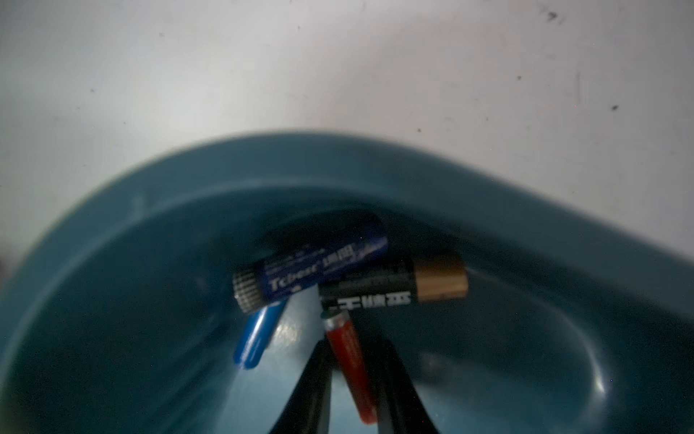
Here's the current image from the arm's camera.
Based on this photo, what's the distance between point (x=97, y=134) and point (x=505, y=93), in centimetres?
14.6 cm
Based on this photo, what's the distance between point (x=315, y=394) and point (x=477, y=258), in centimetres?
6.7 cm
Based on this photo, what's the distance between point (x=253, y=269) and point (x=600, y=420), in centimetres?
13.5 cm
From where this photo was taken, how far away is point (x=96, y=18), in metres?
0.085 m
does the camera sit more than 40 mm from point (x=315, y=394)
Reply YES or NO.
YES
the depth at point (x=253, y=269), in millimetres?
76 mm
